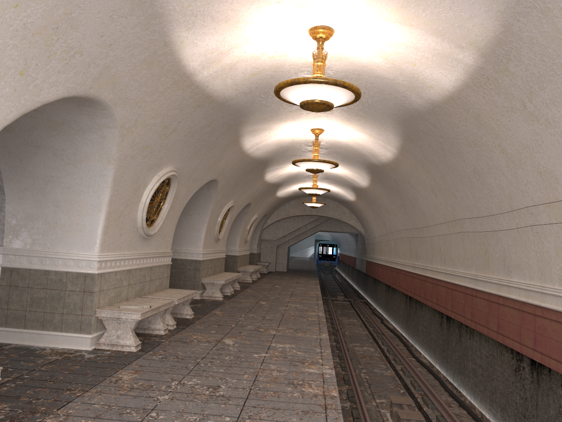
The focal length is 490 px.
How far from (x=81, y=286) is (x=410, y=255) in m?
9.80

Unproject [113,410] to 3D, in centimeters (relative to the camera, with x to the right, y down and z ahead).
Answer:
(-143, 171, 416)

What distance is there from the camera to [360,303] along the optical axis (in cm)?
2103

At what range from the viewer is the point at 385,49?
5.85 m

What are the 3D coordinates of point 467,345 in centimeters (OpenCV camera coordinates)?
(340, 244, 884)

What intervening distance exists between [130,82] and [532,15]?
383 cm

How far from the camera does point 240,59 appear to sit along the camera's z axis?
20.1 feet

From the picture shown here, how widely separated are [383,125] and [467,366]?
4600 mm

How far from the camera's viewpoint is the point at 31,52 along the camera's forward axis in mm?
3736

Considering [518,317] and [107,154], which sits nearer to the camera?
[107,154]

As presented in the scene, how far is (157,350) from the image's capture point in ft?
21.2

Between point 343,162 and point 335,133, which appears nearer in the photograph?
point 335,133

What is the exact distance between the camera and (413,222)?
1271 centimetres

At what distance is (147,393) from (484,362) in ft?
18.7

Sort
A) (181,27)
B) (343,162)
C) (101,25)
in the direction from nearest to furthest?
(101,25) → (181,27) → (343,162)

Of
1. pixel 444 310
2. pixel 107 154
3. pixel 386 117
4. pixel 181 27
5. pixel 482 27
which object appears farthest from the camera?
pixel 444 310

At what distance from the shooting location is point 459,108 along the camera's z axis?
6.25 metres

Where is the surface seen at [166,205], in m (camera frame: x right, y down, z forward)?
(-2.00, -0.10, 8.46)

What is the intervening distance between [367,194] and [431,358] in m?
6.65

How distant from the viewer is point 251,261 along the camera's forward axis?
24.2 meters

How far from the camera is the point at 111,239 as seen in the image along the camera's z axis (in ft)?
21.9

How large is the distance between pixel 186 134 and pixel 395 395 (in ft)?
19.8
